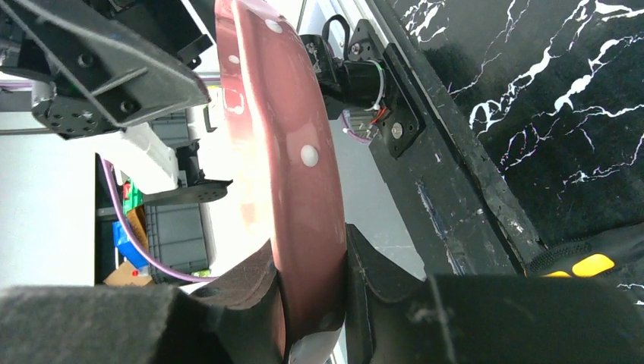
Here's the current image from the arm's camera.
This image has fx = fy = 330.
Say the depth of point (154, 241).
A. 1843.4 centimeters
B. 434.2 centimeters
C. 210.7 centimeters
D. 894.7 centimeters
C.
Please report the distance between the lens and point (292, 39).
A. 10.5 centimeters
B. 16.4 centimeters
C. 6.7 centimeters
A.
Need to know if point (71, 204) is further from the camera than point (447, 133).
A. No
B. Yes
B.
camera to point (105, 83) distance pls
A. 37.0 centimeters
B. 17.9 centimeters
B.
